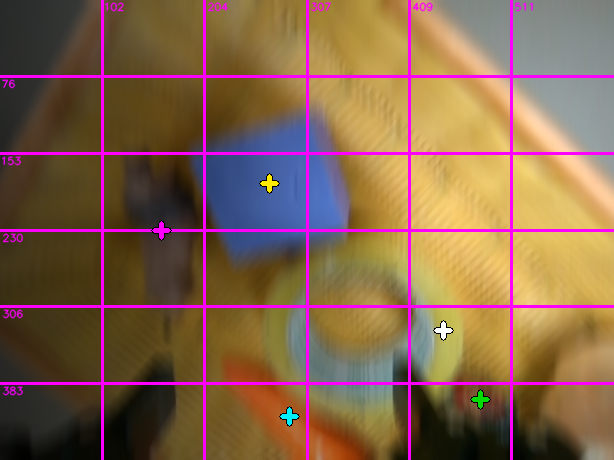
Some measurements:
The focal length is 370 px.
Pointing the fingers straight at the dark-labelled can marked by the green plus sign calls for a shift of 118mm to the right and 53mm down.
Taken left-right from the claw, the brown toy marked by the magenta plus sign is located 69mm to the left.
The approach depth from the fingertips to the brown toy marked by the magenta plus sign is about 44mm.
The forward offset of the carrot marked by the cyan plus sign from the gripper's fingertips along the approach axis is 84mm.
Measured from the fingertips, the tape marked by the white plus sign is 85mm away.
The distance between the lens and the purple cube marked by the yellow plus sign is 177mm.
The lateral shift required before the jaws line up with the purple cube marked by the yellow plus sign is 8mm to the left.
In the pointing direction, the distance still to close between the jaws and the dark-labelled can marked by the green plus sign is 60mm.
